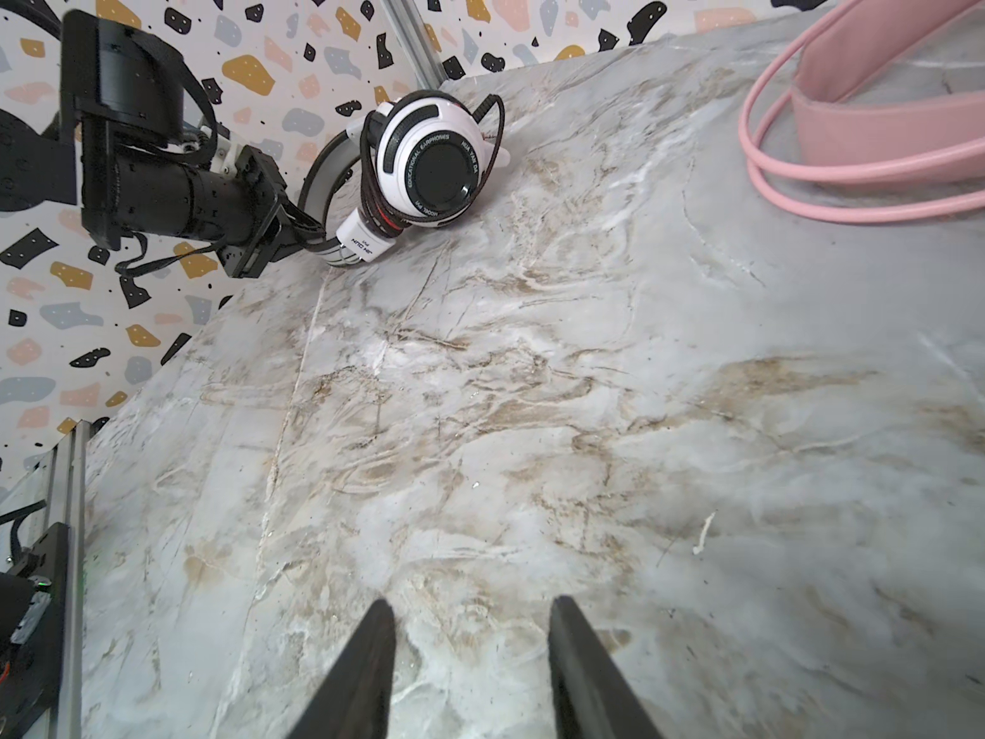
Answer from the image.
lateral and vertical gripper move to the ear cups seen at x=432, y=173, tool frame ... left: 1 inch / up: 3 inches
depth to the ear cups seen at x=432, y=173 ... 14 inches
